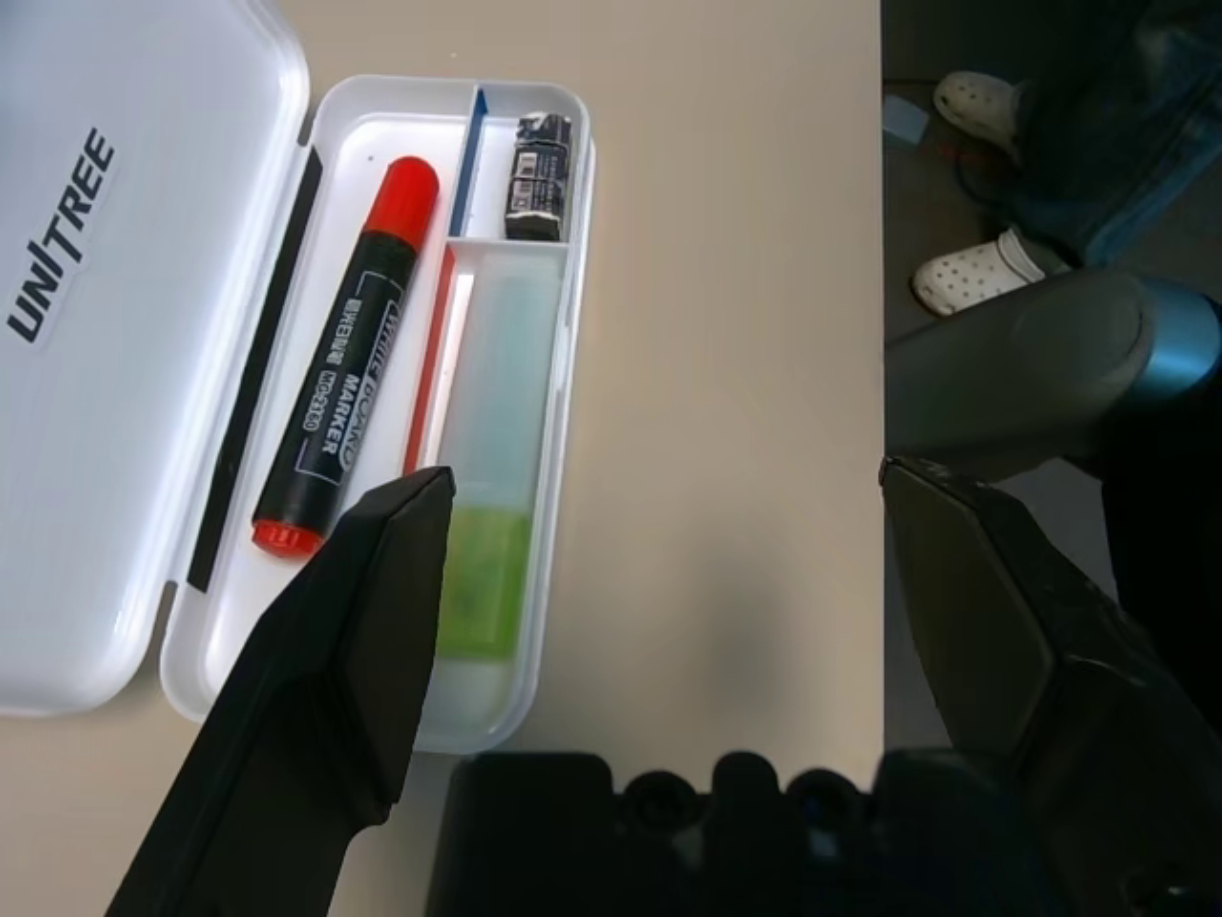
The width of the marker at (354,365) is 0.7 inches.
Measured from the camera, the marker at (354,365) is 8.0 inches away.
